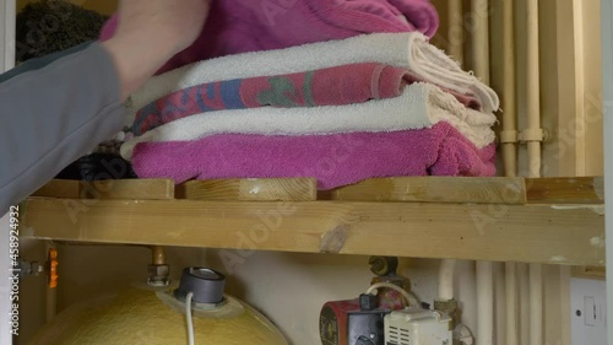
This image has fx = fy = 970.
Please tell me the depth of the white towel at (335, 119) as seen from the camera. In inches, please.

43.5 in

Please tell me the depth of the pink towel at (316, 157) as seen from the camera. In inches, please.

44.0 in

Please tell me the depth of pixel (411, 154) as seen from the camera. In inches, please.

42.1 in

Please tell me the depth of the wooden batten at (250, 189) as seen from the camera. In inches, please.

43.6 in

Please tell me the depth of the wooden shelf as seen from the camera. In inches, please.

40.7 in

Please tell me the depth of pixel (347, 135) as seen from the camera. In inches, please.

43.8 in

